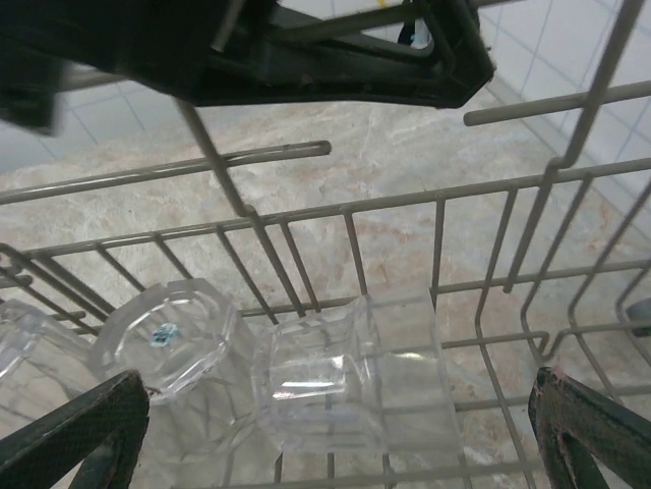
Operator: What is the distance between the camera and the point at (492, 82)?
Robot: 49.4 cm
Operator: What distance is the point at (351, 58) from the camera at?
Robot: 10.4 cm
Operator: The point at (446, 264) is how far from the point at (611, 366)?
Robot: 13.2 cm
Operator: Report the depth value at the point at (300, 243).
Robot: 36.9 cm
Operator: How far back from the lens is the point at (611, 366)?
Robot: 26.5 cm
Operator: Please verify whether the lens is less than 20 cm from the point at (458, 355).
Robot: no
